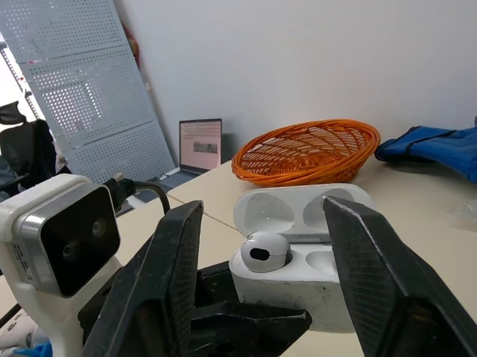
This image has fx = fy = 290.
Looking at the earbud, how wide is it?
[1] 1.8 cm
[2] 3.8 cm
[1] 1.8 cm
